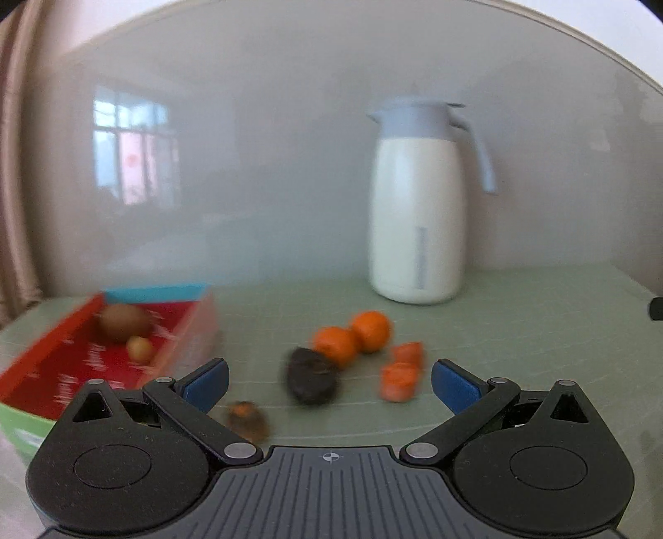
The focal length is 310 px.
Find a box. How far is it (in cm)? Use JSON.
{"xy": [74, 352], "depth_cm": 25.5}
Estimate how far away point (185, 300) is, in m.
0.340
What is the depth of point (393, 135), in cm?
34.3
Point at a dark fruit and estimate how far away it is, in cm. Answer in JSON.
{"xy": [311, 375], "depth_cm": 23.1}
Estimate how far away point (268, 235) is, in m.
0.486
